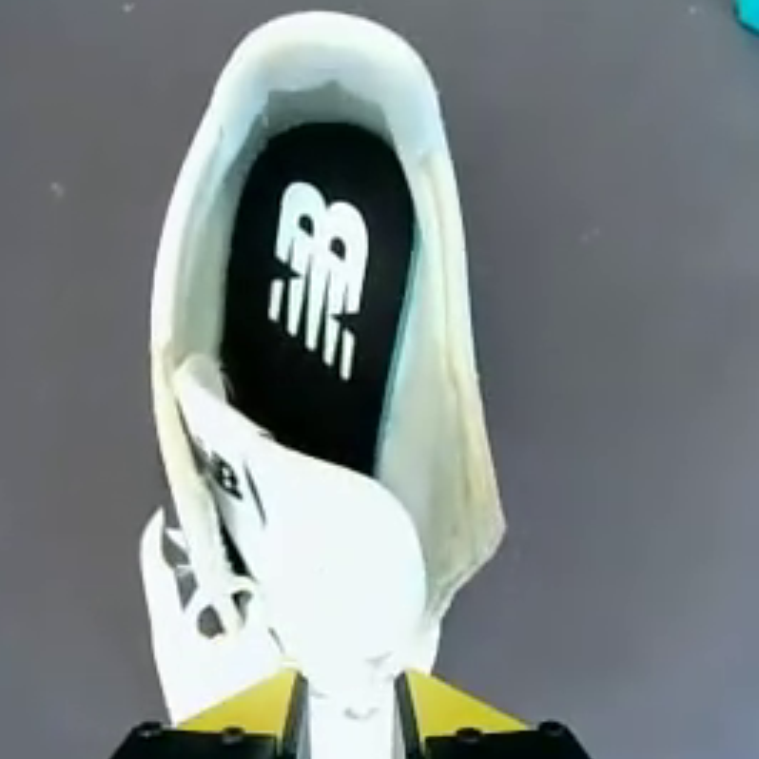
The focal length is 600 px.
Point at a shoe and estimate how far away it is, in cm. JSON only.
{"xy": [375, 378], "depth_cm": 18.8}
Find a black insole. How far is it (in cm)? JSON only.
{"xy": [323, 232], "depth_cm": 17.7}
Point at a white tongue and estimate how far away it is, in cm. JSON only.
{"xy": [343, 535], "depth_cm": 11.6}
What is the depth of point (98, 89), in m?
0.20
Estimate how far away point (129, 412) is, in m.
0.22
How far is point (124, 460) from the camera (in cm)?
22.7
